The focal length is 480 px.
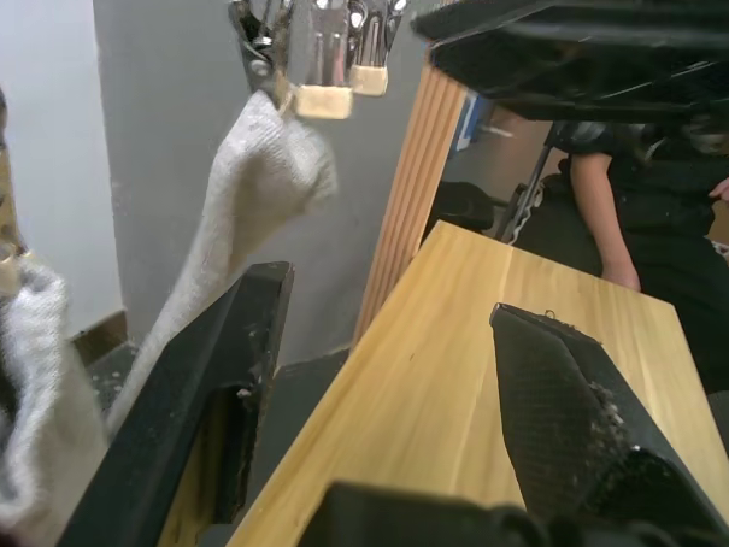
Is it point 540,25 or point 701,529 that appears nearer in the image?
point 701,529

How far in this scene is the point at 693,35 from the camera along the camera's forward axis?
0.338 feet

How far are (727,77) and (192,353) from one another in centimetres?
12.7

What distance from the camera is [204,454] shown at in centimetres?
6.1

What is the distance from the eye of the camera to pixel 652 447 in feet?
0.203

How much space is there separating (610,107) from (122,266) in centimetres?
93.8

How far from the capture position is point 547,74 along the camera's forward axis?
112 mm

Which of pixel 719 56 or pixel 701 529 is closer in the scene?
pixel 701 529

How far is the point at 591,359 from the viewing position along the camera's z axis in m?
0.076

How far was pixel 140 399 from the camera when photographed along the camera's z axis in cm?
6.3

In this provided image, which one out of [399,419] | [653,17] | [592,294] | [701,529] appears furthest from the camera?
[592,294]

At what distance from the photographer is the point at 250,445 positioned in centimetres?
6.7

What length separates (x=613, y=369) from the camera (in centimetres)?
7.5

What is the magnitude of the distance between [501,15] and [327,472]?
0.244 m

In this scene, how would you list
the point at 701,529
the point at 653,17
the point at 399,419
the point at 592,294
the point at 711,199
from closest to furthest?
1. the point at 701,529
2. the point at 653,17
3. the point at 399,419
4. the point at 592,294
5. the point at 711,199

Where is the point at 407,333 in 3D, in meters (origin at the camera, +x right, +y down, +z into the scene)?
(0.035, 0.049, 0.391)

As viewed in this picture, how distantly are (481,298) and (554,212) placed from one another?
1.983ft

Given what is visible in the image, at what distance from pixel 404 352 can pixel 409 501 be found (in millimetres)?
322

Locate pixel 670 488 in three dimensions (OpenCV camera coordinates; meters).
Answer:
(0.039, 0.028, 0.060)

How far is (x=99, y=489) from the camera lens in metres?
0.056

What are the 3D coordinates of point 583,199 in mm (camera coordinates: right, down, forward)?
(432, -146, 928)

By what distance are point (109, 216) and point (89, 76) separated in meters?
0.244
